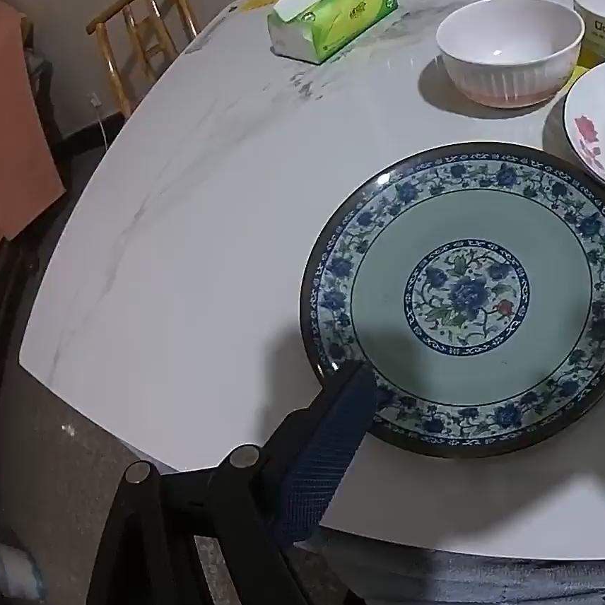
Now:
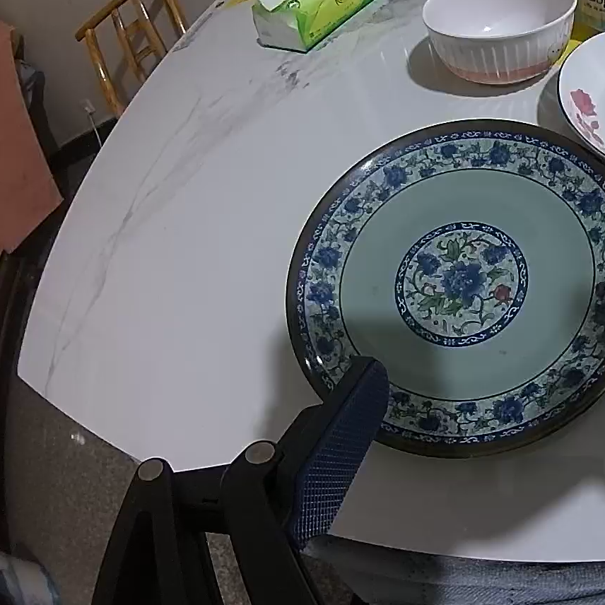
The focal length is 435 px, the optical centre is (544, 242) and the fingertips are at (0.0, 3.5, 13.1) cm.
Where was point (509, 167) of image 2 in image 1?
[515, 189]
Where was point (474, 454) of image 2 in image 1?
[474, 455]
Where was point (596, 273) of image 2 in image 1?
[593, 292]
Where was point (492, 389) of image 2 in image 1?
[494, 396]
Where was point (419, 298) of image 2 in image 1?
[427, 309]
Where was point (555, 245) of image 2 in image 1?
[556, 264]
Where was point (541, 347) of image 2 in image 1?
[540, 359]
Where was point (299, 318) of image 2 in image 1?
[312, 324]
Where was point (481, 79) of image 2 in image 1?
[490, 102]
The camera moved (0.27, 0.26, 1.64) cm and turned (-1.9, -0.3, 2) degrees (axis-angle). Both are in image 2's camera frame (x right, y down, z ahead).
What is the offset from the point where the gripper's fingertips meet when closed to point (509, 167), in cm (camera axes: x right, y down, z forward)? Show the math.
Match in image 1: (515, 189)
Lens distortion: small
Corrected for the turn = (515, 189) rotated by (1.9, 0.3, -2) degrees = (515, 175)
Parallax in y = 175 - 167 = 8 px, too small to triangulate
Depth ≈ 26.0 cm
Right of the camera = (x - centre x) × depth / focal length = (509 - 544) × 26.0 / 435 = -2.1 cm
Down from the camera = (y - centre y) × depth / focal length = (167 - 242) × 26.0 / 435 = -4.5 cm
Offset = (right, down, depth) - fingertips = (-2.1, -4.5, 26.0) - (0.0, 3.5, 13.1) = (-2.1, -8.0, 12.9) cm
Would closing now pinch that exact spot? no
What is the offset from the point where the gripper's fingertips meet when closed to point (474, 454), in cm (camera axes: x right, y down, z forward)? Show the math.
Match in image 1: (474, 455)
Lens distortion: too large to triangulate
Depth ≈ 16.7 cm
Right of the camera ≈ -3.0 cm
Down from the camera ≈ 8.9 cm
Offset = (right, down, depth) - fingertips = (-3.0, 8.9, 16.7) - (0.0, 3.5, 13.1) = (-3.0, 5.4, 3.6) cm
Would closing now pinch that exact spot? no
